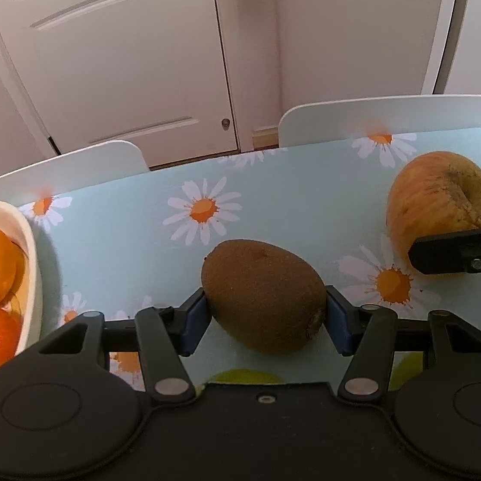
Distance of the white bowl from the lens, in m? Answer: 0.187
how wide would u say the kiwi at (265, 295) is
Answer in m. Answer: 0.061
